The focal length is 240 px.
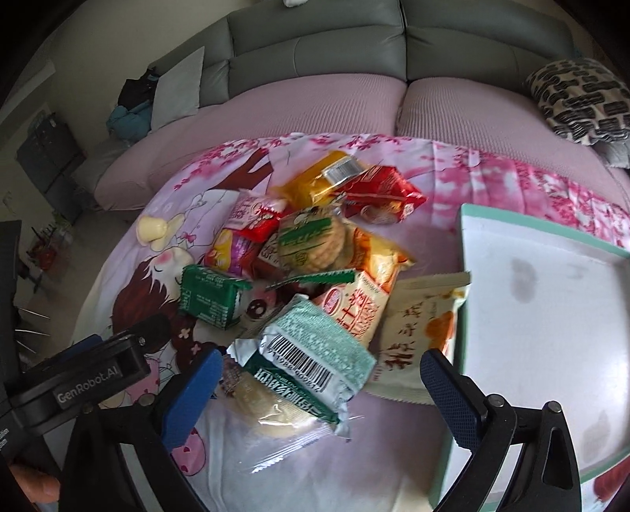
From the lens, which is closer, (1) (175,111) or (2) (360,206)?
(2) (360,206)

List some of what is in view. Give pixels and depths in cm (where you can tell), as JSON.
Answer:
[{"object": "barcode", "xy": [315, 351], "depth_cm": 11.7}, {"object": "patterned cushion", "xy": [575, 97]}, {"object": "cream packet", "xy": [417, 334], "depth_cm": 13.9}, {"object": "teal-edged white tray", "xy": [551, 292]}]

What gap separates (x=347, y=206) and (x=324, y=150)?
0.142 metres

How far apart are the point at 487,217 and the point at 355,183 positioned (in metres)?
0.126

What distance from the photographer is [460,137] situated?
0.300m

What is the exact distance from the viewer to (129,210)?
2.787 feet

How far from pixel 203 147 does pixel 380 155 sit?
0.470m

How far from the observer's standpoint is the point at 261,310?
0.671 ft

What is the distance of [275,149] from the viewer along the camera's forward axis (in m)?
0.343

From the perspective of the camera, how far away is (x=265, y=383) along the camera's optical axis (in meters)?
0.114

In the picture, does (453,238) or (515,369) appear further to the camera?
(453,238)

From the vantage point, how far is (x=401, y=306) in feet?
0.542

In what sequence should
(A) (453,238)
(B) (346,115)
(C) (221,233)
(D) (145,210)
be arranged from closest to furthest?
(A) (453,238) → (C) (221,233) → (D) (145,210) → (B) (346,115)

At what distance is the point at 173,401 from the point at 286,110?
1.980 feet

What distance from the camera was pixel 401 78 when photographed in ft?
2.008

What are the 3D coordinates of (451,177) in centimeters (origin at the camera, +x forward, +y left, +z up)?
(23.9, -15.6, 12.0)

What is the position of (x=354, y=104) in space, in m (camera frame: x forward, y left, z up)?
(0.437, -0.078, 0.388)

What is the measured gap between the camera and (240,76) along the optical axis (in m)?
0.761
